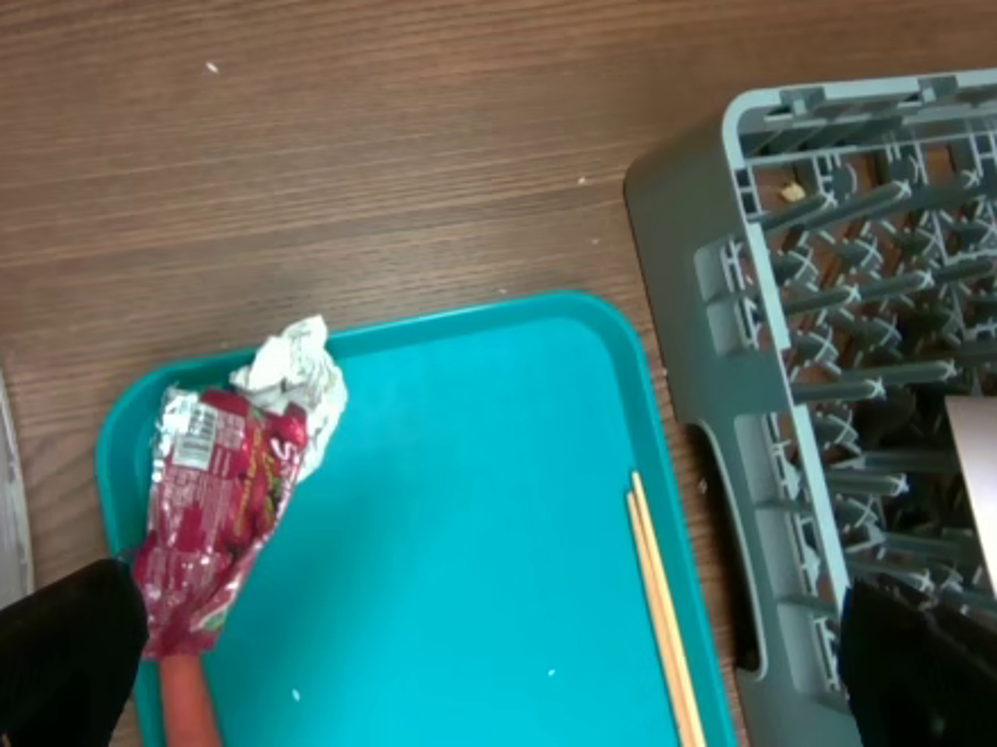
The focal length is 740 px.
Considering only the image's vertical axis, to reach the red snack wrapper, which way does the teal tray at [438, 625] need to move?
Up

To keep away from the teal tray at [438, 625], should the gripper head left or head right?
Right

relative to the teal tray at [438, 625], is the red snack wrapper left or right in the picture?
Left

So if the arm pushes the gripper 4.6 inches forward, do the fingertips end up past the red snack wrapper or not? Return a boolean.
False

